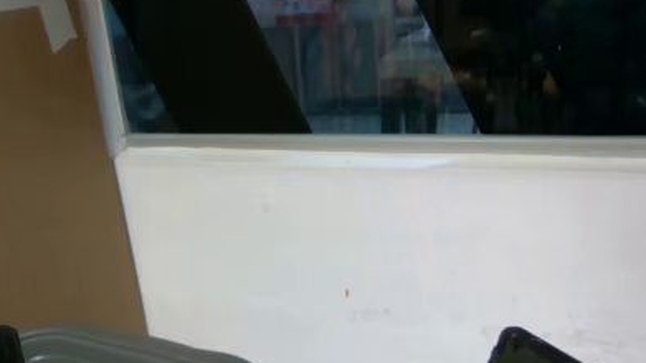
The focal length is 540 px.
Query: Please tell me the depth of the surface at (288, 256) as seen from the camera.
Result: Estimated at 74.9 cm.
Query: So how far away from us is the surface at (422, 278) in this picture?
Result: 70.5 cm or so.
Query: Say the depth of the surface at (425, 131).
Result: Depth: 69.2 cm.
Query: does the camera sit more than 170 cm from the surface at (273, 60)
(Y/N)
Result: N.
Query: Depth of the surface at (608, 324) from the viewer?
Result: Close to 65.9 cm.
